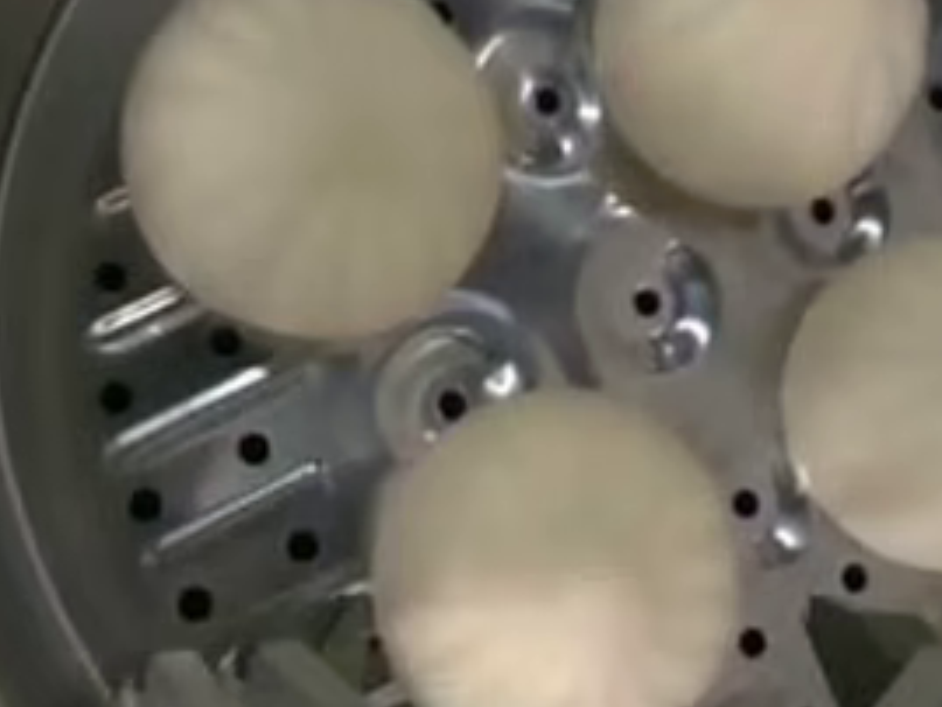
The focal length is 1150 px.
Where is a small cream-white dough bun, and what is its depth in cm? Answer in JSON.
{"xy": [309, 127], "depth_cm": 20.4}
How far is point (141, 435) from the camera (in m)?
0.237
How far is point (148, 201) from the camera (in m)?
0.213
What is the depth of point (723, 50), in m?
0.231
